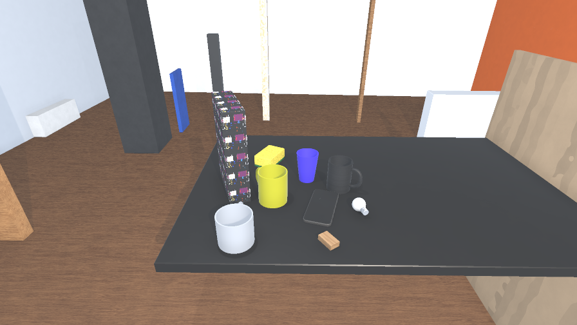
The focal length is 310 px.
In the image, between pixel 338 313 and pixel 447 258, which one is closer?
pixel 447 258

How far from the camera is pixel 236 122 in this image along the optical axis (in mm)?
755

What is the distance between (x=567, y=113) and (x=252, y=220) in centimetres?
98.4

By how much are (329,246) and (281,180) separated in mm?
213

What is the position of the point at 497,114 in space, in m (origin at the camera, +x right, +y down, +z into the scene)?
(0.837, -0.192, 1.227)

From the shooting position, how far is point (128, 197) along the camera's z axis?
77.64 inches

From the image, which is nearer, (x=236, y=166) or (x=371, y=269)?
(x=371, y=269)

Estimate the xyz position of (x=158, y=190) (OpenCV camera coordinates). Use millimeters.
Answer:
(-871, 187, 2047)

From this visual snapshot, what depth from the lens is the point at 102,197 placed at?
1.970 metres

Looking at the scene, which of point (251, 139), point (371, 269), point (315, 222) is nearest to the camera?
point (371, 269)

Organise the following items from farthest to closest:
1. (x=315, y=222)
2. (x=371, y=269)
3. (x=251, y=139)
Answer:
1. (x=251, y=139)
2. (x=315, y=222)
3. (x=371, y=269)

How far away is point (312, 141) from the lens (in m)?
1.245

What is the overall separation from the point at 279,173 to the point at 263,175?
1.84 inches

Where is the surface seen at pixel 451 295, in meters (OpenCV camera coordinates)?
(0.715, 0.582, 1.341)

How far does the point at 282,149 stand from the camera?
108.8 centimetres

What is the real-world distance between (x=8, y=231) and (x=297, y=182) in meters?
1.623

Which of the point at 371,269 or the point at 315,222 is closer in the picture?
the point at 371,269

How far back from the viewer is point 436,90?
260.8 cm

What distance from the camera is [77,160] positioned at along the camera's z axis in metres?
2.404

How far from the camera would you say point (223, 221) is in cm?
74.0

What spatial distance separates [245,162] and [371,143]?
0.620 meters

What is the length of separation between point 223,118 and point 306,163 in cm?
30.3

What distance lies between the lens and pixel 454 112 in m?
2.568
